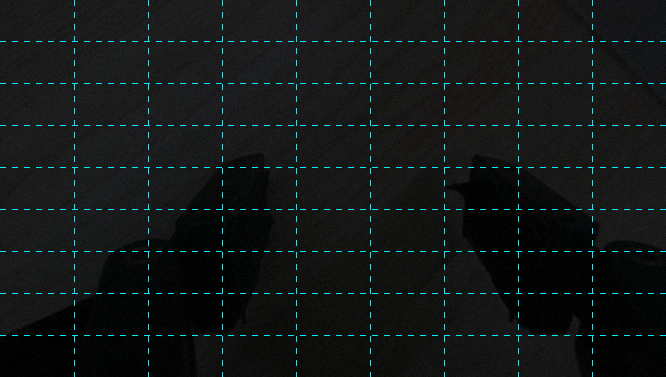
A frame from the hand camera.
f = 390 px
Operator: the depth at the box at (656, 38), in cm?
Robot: 12.4 cm, roughly.
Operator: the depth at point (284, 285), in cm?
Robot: The camera is 10.6 cm from point (284, 285).
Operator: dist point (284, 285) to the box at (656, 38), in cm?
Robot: It's about 14.2 cm.
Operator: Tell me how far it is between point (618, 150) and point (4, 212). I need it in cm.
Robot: About 17.8 cm, straight-line.
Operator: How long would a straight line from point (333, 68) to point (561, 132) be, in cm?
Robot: 7.3 cm or so.
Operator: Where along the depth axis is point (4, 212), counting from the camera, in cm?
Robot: 10.4 cm from the camera.
